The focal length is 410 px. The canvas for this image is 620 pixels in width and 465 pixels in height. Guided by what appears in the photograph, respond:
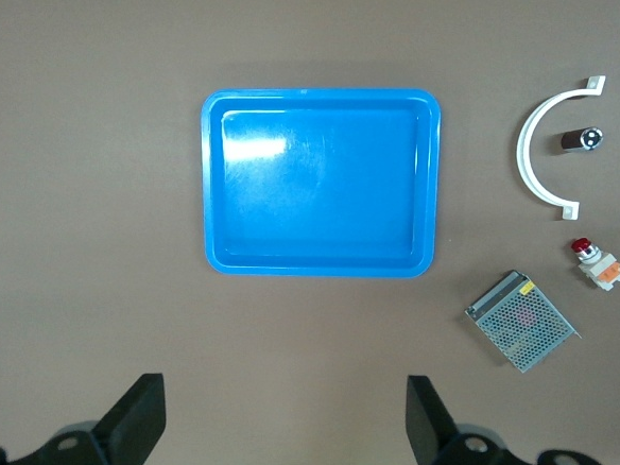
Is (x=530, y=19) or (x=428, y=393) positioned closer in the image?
(x=428, y=393)

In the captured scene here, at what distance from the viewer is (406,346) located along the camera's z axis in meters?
0.642

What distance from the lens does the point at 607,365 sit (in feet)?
2.070

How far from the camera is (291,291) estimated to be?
638 mm

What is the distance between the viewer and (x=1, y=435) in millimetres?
696

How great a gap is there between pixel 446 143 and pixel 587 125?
20.0 cm

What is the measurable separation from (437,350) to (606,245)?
29.5 centimetres

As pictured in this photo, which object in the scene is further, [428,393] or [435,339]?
[435,339]

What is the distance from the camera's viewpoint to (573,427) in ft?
2.124

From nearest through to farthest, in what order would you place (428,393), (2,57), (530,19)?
(428,393) → (530,19) → (2,57)

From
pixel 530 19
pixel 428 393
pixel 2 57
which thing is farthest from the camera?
pixel 2 57

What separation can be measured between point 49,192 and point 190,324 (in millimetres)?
298

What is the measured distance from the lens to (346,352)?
0.648 meters

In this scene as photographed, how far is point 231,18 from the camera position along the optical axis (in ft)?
1.927

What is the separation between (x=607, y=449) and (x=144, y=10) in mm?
982

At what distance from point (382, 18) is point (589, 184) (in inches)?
15.04

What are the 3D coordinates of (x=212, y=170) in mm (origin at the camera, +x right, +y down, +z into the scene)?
(-140, -90, 598)

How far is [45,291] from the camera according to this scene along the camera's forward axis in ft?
2.155

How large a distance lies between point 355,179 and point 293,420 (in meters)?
0.403

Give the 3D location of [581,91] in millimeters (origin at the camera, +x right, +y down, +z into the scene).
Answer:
(369, -191, 557)

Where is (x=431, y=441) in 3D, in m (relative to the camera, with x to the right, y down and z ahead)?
(0.035, 0.060, 0.116)

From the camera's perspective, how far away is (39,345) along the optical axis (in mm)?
670

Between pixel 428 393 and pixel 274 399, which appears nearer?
pixel 428 393
